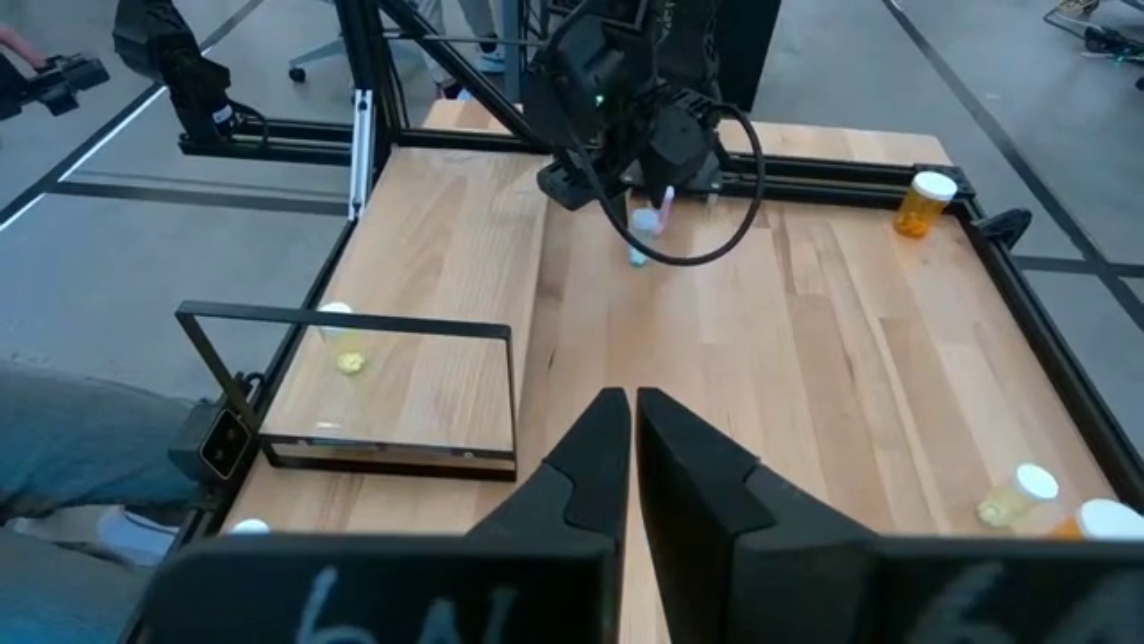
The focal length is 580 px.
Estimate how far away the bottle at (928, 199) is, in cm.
64.7
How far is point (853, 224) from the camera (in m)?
0.709
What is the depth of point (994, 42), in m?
3.410
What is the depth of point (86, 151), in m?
2.356
